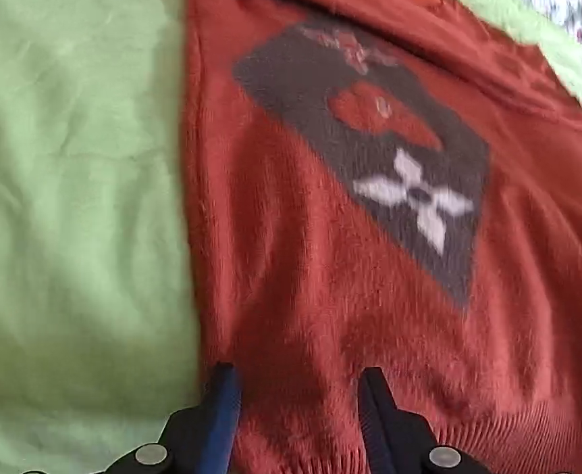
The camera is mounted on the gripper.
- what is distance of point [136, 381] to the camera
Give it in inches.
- 4.3 inches
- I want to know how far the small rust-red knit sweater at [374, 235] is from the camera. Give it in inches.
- 6.4 inches
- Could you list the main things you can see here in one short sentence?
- A red knitted garment with a dark patterned patch lies on light green fabric, with two dark gripper fingers at the bottom edge.
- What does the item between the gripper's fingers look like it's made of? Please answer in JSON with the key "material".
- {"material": "knitted fabric"}
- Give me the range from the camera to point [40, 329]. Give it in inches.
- 4.0 inches
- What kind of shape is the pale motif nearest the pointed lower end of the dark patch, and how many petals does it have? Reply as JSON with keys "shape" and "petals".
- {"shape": "flower", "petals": 4}
